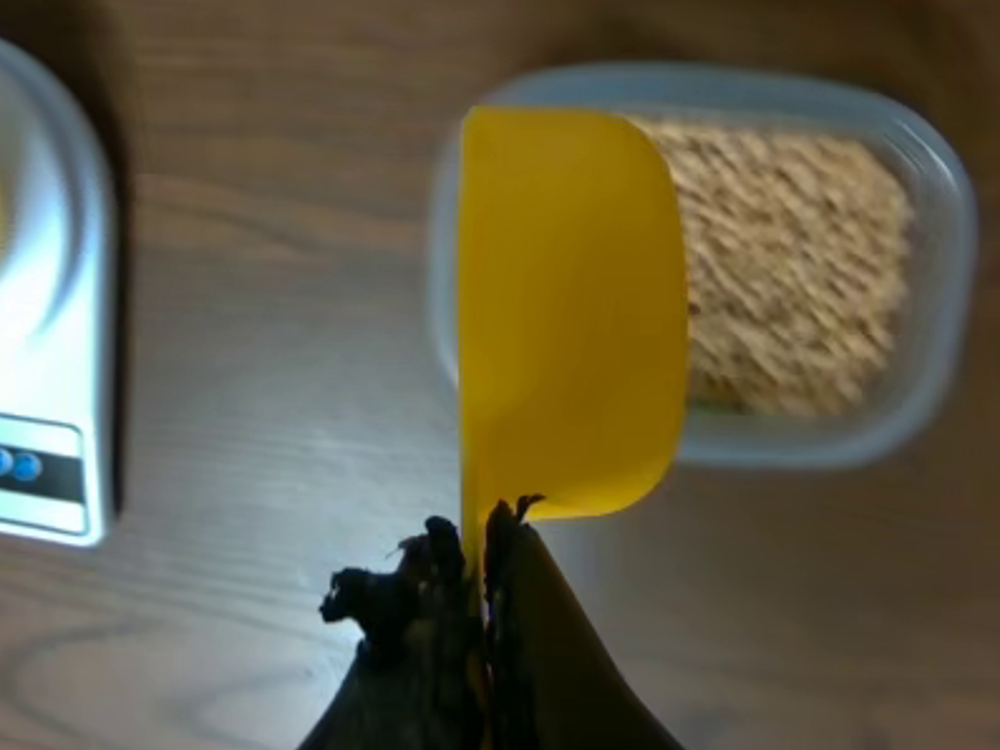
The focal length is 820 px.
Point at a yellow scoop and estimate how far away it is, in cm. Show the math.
Pixel: (573, 283)
Edges: (571, 111), (571, 517)
Apparent size = 517 - 111 = 406 px
Real size ~ 5.6 cm
Distance from the camera = focal length * real size / apparent size = 820 * 5.6 / 406 = 11.3 cm
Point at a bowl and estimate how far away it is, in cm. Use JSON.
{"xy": [719, 94], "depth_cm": 24.9}
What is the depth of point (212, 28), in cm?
33.4
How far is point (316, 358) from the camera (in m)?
0.352
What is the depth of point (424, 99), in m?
0.327
